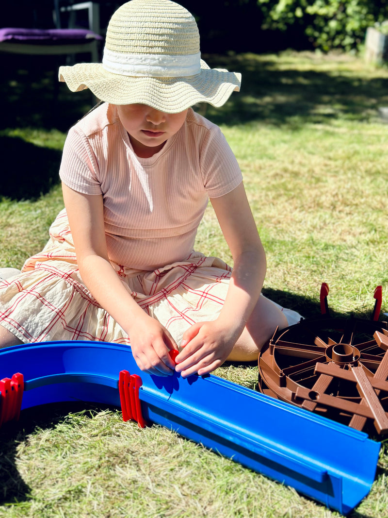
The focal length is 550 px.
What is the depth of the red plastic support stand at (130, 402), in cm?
126.6
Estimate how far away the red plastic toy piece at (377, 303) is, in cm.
160.7
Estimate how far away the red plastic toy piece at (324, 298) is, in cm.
166.1
